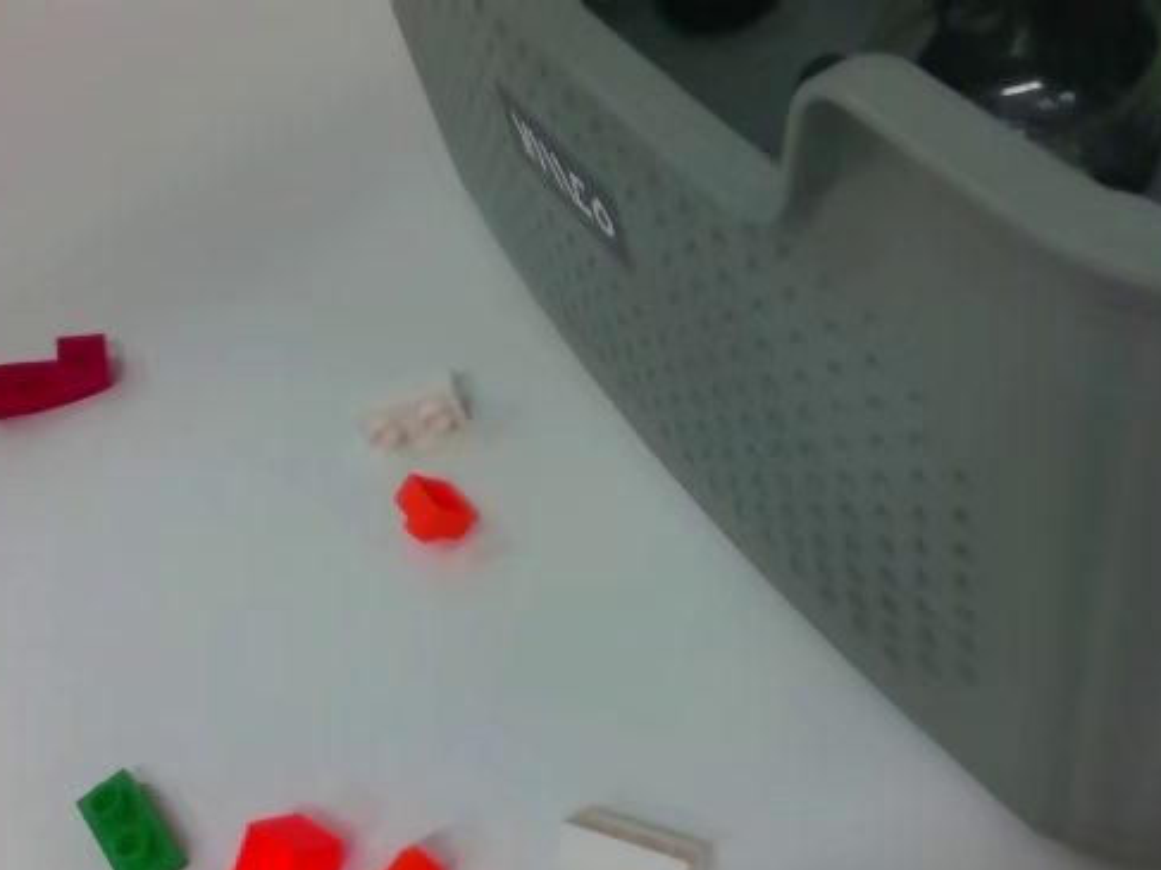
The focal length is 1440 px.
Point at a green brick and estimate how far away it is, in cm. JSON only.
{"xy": [127, 828], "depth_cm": 37.1}
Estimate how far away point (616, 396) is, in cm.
39.5
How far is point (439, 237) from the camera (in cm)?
47.2
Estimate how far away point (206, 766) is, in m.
0.389
